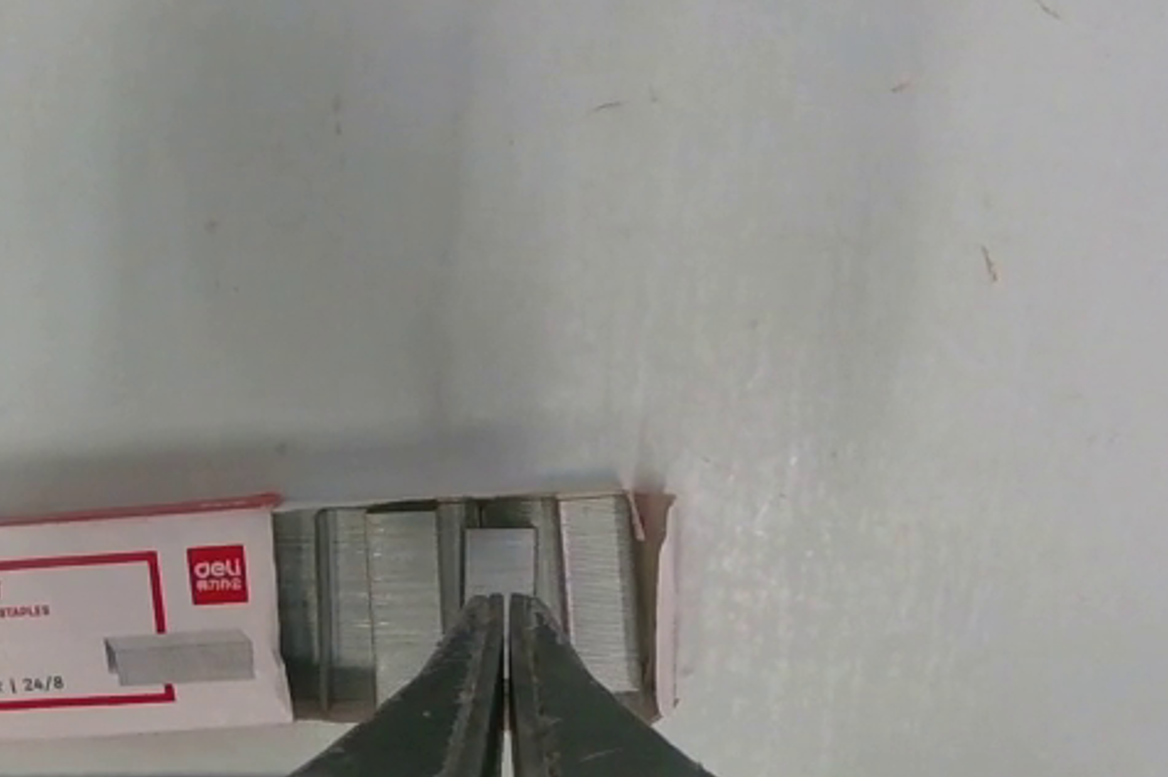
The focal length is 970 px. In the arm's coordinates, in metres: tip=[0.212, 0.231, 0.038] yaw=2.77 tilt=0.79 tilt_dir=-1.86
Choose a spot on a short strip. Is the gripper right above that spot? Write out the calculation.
Short strip: pixel (505, 561)
Going straight down, the gripper lands at: (515, 597)
Gap right in the image ≈ -0.002 m
Gap up in the image ≈ 0.007 m
Image right, in the arm's axes = (cos(yaw), sin(yaw)) = (cos(2.77), sin(2.77)) = (-0.932, 0.363)
Image up, in the arm's axes = (-sin(yaw), cos(yaw)) = (-0.363, -0.932)
Move = gap right × image right + gap up × image up = -0.002 × (-0.932, 0.363) + 0.007 × (-0.363, -0.932) = (-0.001, -0.007) m
New position = tip + move = (0.212, 0.231) + (-0.001, -0.007) = (0.211, 0.224) m
Length of the move = √((-0.001)² + (-0.007)²) = 0.007 m
Lined up (within 0.02 m)? 0.007 < 0.02, so yes
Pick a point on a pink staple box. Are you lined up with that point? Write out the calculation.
Pink staple box: pixel (84, 618)
Going straight down, the gripper lands at: (515, 597)
Gap right in the image ≈ -0.072 m
Gap up in the image ≈ -0.002 m
Image right, in the arm's axes = (cos(yaw), sin(yaw)) = (cos(2.77), sin(2.77)) = (-0.932, 0.363)
Image up, in the arm's axes = (-sin(yaw), cos(yaw)) = (-0.363, -0.932)
Move = gap right × image right + gap up × image up = -0.072 × (-0.932, 0.363) + (-0.002) × (-0.363, -0.932) = (0.068, -0.024) m
New position = tip + move = (0.212, 0.231) + (0.068, -0.024) = (0.280, 0.207) m
Length of the move = √(0.068² + (-0.024)²) = 0.072 m
Lined up (within 0.02 m)? 0.072 ≥ 0.02, so no
